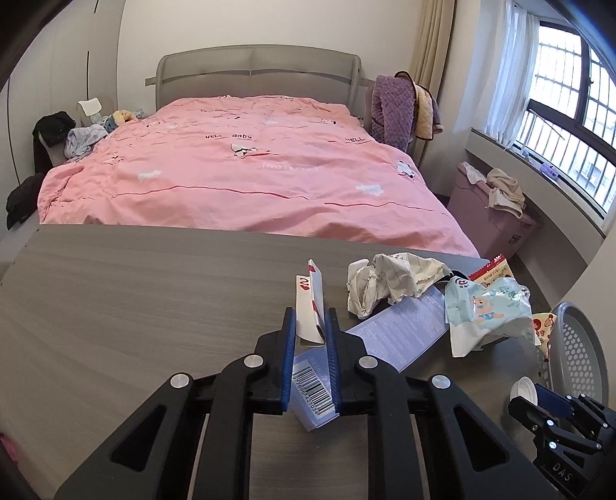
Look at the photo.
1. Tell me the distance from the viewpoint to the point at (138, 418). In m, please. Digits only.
0.043
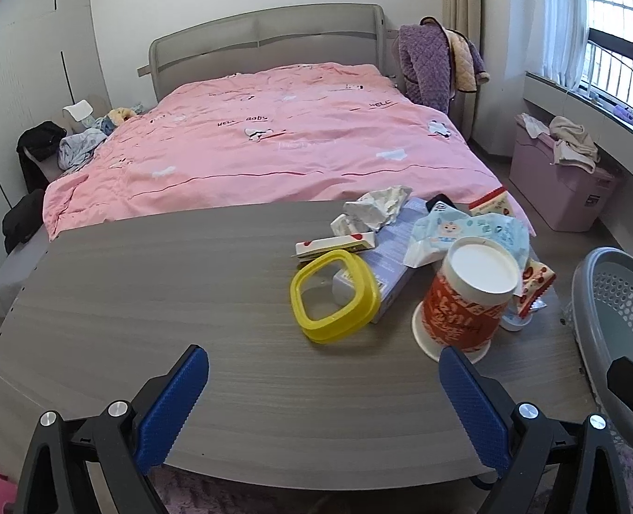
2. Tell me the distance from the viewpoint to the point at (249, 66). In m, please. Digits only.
1.801
